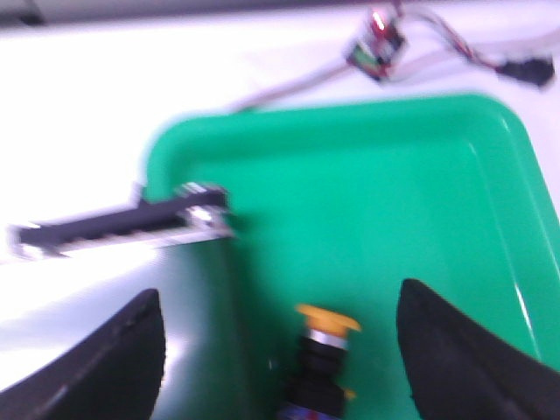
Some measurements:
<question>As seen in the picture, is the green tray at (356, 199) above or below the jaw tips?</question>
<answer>Above.</answer>
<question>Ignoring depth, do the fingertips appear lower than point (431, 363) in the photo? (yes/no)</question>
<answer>No.</answer>
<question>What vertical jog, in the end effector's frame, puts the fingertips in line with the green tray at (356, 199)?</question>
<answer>0.032 m down.</answer>
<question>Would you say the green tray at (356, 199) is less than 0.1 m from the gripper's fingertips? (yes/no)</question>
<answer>No.</answer>
